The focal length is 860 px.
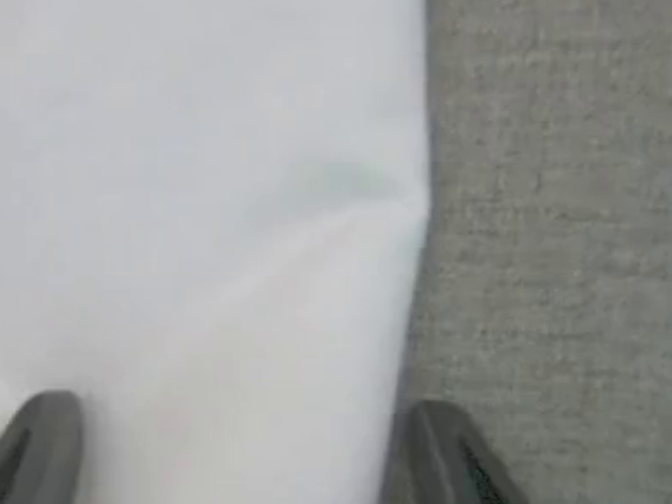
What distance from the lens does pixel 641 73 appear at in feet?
0.329

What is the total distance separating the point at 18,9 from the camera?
134 mm

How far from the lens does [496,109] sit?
0.105 m

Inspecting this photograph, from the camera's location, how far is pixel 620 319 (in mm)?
93

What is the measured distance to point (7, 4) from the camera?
0.441ft

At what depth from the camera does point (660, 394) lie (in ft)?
0.294

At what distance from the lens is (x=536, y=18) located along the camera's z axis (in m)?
0.107

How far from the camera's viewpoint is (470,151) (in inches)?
4.14

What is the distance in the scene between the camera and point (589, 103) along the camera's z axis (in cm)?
10.2
